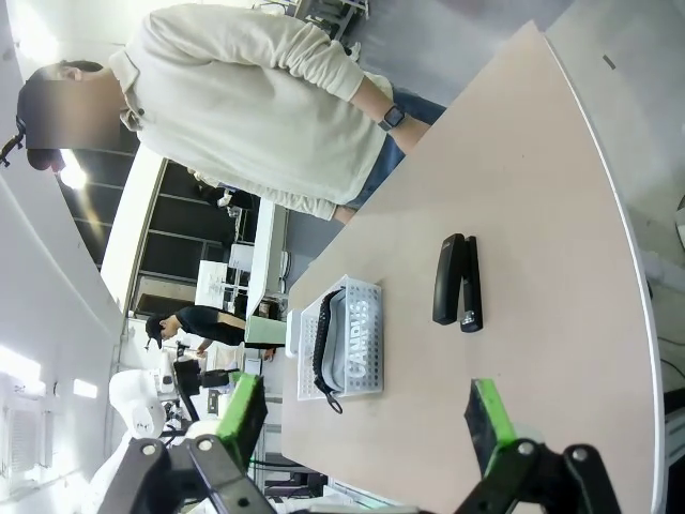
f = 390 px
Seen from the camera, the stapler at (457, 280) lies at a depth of 17.5 inches.
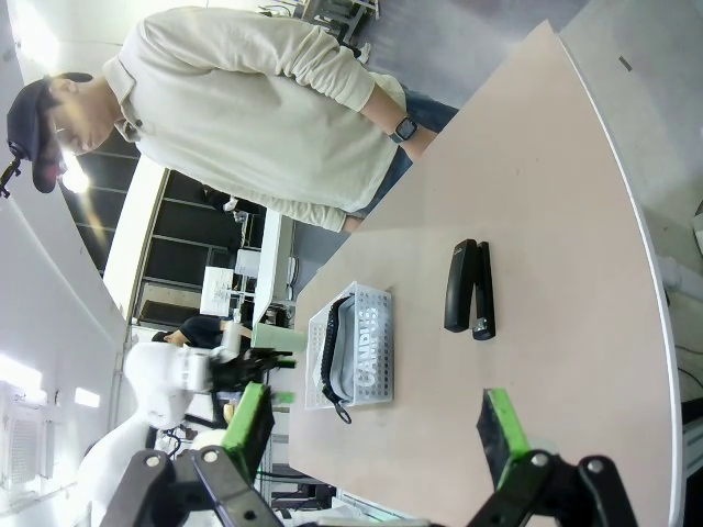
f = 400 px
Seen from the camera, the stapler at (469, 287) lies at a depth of 17.4 inches.
